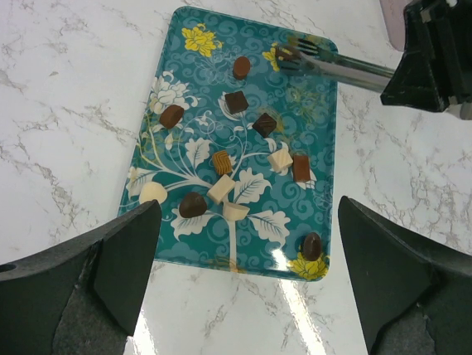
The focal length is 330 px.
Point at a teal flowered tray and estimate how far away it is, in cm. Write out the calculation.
Pixel: (205, 41)
Endpoints: (141, 126), (334, 165)
Span in pixels = √((334 − 141)² + (165 − 126)²) = 197 px
Actual span ≈ 26.8 cm
Depth = focal length × actual span / span in pixels = 330 × 26.8 / 197 = 44.9 cm
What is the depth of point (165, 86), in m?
0.460
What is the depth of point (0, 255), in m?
0.360
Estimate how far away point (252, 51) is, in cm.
50.6
